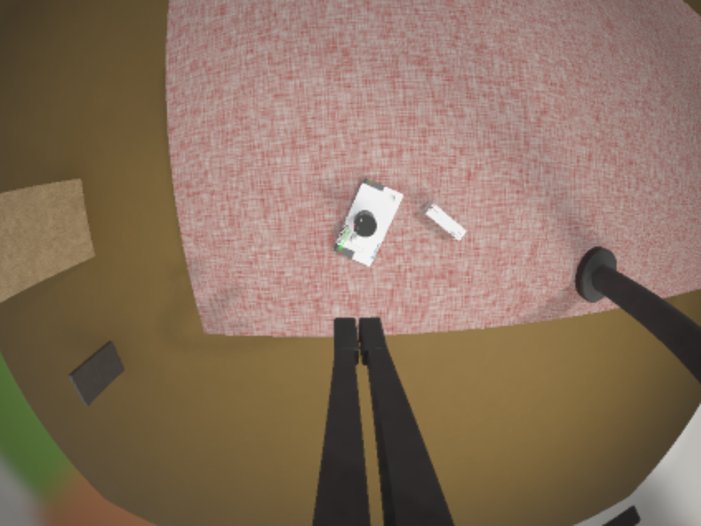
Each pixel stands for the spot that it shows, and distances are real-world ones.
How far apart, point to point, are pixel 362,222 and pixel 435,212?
90 mm
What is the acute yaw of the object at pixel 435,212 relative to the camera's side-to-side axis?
36°
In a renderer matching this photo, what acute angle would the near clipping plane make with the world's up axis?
72°
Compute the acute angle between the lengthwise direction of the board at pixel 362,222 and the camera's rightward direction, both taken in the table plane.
66°
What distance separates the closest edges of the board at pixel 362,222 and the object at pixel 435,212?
31 mm
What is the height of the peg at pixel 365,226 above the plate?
36 mm
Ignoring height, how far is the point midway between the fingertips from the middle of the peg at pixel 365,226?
6 mm
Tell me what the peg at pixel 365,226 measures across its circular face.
25 mm
